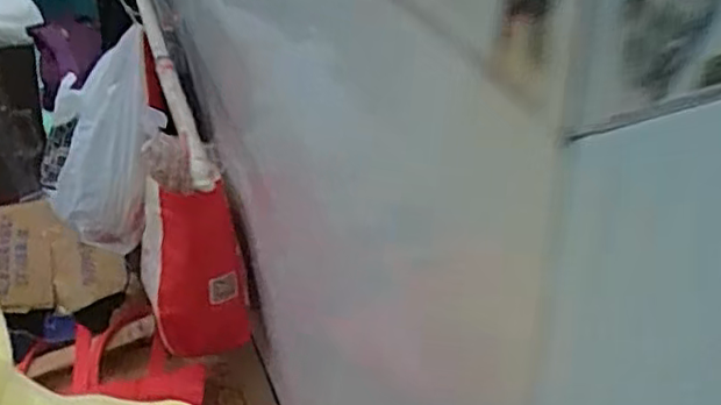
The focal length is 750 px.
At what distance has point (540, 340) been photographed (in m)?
1.474

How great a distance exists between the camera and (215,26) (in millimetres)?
1196

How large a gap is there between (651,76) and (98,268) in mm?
1476

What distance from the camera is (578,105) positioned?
10.07 inches

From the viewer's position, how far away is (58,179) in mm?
1240

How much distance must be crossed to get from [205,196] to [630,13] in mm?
941

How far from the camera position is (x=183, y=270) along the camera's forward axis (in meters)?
1.172

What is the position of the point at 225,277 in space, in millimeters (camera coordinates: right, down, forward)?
(-208, 115, 1153)

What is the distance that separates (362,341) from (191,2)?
75.6 cm

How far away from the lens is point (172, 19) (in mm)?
1257

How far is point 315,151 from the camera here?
1203 millimetres

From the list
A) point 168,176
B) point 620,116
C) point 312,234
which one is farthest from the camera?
point 312,234

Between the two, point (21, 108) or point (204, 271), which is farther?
point (21, 108)

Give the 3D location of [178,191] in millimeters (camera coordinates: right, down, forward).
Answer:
(-277, -17, 1142)

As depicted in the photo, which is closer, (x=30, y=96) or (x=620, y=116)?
(x=620, y=116)

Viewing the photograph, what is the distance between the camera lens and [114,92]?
3.960 feet

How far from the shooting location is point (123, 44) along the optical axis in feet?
3.985

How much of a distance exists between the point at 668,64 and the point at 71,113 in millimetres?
1127

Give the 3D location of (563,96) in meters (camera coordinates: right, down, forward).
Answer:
(0.070, -0.037, 0.259)

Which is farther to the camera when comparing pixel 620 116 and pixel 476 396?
pixel 476 396

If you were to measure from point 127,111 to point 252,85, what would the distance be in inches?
8.08

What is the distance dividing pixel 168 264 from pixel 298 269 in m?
0.290

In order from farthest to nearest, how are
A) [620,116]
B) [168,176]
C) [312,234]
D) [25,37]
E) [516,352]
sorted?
1. [25,37]
2. [516,352]
3. [312,234]
4. [168,176]
5. [620,116]
